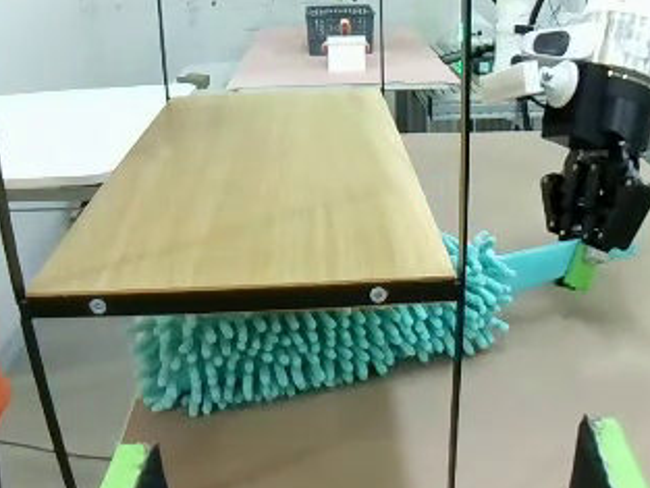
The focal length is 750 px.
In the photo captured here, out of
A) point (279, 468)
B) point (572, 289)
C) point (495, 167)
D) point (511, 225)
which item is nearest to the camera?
point (279, 468)

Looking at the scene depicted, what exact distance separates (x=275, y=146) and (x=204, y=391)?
0.18 m

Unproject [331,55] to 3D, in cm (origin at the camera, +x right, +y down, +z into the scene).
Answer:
(1.7, -51.8, 201.0)

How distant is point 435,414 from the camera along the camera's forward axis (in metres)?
0.50

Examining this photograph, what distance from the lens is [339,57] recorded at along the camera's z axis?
2005 mm

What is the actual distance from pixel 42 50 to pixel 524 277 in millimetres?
2638

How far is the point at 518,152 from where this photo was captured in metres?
1.03

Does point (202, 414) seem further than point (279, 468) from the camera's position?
Yes

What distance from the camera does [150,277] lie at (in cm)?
34.2

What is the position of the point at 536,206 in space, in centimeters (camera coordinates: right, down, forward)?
(24.4, -4.3, 83.9)

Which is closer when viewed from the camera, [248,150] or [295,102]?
[248,150]

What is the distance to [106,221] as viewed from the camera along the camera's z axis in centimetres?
40.6

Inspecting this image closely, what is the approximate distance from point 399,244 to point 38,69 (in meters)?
2.70

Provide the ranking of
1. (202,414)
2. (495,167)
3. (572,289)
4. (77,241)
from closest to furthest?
(77,241) < (202,414) < (572,289) < (495,167)

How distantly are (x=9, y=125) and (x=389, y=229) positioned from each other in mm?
1137

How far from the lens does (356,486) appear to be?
0.44 meters

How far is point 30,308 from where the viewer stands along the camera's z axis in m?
0.33

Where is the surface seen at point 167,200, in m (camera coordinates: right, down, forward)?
(-0.092, -0.026, 0.430)

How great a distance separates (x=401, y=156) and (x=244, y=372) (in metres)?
0.18

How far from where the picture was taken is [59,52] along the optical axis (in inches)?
114.89

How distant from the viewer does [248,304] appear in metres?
0.33

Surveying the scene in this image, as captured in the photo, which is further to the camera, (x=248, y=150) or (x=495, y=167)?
(x=495, y=167)

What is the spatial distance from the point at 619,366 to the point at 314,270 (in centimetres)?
31.0
